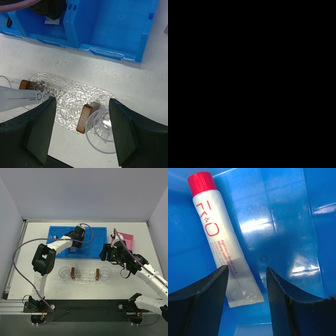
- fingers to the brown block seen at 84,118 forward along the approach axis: 5 cm
